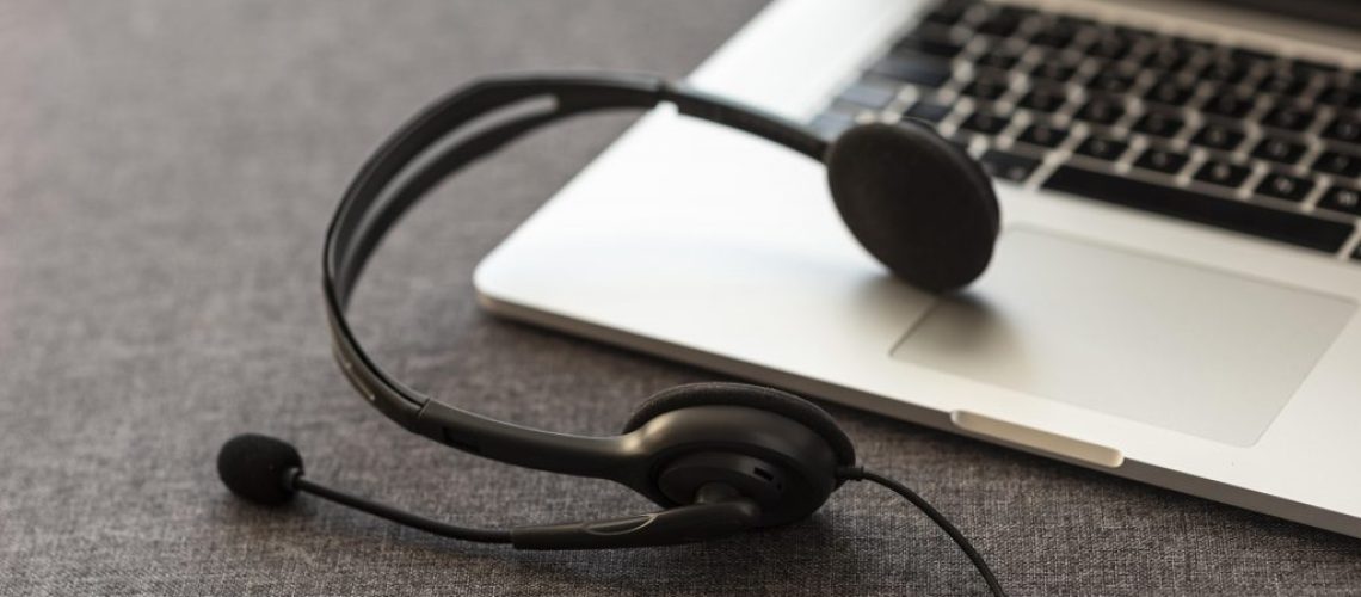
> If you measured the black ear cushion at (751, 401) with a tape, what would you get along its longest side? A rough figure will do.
Approximately 48 mm.
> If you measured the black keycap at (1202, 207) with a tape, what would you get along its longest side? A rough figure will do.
Approximately 86 mm.
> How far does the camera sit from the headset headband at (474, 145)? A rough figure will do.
Approximately 688 mm.
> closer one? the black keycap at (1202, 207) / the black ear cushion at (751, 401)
The black ear cushion.
